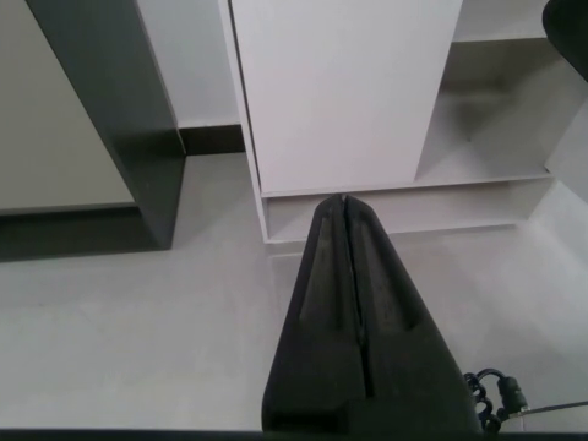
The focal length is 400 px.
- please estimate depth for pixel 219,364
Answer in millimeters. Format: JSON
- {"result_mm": 585}
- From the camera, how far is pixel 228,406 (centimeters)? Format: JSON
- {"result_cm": 54.6}
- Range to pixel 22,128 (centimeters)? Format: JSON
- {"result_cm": 49.8}
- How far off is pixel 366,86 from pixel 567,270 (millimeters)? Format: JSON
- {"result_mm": 484}
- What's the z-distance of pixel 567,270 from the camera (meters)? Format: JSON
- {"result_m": 0.655}
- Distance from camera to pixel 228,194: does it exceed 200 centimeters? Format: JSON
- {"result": false}
